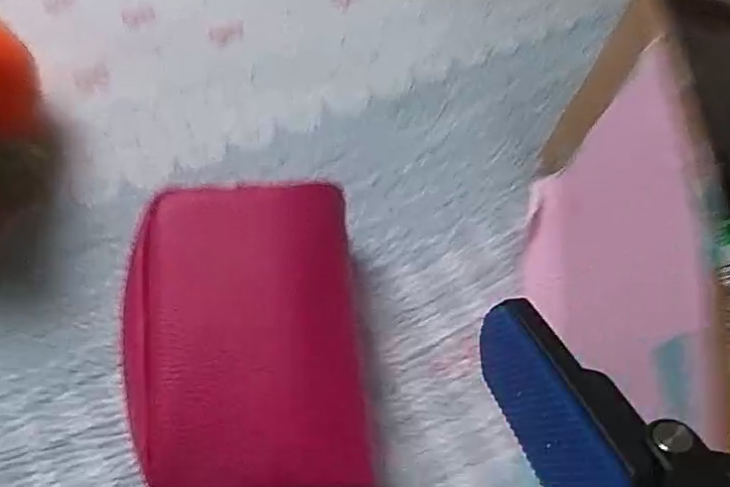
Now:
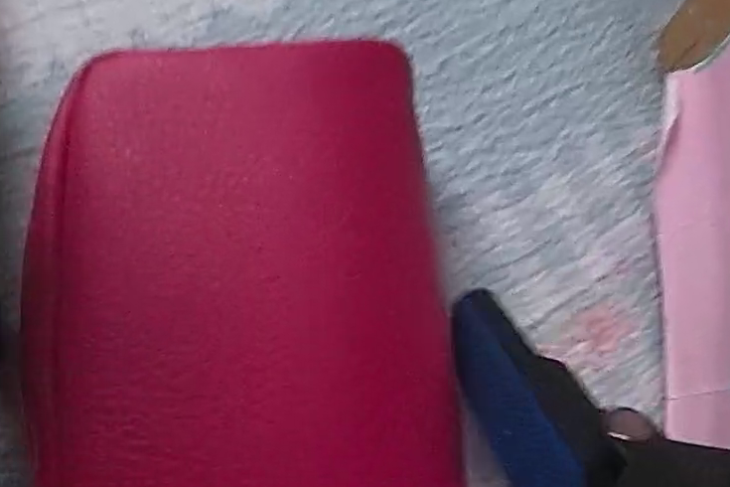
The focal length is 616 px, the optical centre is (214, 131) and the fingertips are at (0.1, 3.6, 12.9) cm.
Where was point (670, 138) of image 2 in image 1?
[533, 224]
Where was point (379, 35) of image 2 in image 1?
[330, 170]
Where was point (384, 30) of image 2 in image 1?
[338, 159]
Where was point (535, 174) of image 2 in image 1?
[436, 251]
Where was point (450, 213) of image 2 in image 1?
[376, 277]
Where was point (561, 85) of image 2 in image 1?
[460, 190]
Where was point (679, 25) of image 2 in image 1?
[554, 140]
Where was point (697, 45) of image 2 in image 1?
[559, 157]
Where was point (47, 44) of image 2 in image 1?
[117, 168]
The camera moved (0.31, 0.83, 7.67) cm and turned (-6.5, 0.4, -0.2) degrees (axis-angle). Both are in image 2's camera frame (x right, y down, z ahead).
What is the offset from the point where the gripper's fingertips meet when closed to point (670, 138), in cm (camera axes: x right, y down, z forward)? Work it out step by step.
In image 1: (533, 224)
Lens distortion: too large to triangulate
Depth ≈ 11.7 cm
Right of the camera ≈ 10.9 cm
Down from the camera ≈ 0.2 cm
From the fingertips = (right, down, depth) − fingertips = (10.9, 0.2, 11.7) − (0.1, 3.6, 12.9) = (10.8, -3.4, -1.2) cm
Is that point where the fingertips would close? no
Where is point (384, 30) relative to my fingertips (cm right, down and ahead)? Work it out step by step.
In image 1: (338, 159)
Lens distortion: too large to triangulate
Depth ≈ 13.3 cm
Right of the camera ≈ 3.8 cm
Down from the camera ≈ -2.3 cm
From the fingertips = (right, down, depth) − fingertips = (3.8, -2.3, 13.3) − (0.1, 3.6, 12.9) = (3.7, -5.9, 0.4) cm
Is that point where the fingertips would close? no
